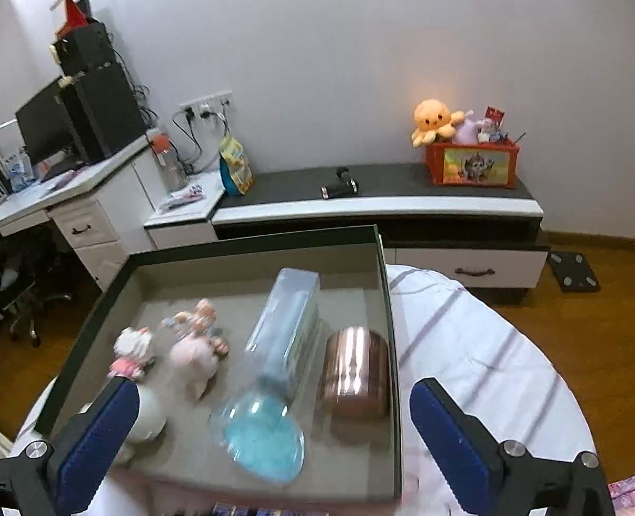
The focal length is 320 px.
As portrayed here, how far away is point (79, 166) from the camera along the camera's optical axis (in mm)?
1093

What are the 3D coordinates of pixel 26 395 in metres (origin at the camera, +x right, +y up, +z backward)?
(-1.456, -0.669, -1.032)

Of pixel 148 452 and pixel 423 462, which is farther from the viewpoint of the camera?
pixel 148 452

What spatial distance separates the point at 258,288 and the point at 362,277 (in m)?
0.109

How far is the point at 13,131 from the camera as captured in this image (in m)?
1.277

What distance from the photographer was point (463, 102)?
3.508 feet

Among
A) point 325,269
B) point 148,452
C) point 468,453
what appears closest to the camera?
point 468,453

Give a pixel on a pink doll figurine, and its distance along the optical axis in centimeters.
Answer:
(195, 344), 23.5 centimeters

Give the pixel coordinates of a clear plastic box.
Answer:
(287, 323)

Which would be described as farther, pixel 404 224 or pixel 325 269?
pixel 404 224

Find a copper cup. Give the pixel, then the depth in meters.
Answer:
[353, 373], 0.198 meters

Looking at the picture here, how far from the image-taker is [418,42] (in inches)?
37.70

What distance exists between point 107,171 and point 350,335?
112.1 cm

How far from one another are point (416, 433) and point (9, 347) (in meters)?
2.343

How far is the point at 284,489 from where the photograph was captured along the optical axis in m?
0.176

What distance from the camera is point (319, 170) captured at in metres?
1.306

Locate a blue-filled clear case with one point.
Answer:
[266,436]

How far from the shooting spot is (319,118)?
1.210 m

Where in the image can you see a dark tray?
(387,349)

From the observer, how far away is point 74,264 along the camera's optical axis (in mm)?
1880

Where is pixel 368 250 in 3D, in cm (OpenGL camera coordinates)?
(4.9, 0.7, -31.3)

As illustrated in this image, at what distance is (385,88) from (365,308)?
1.076 m
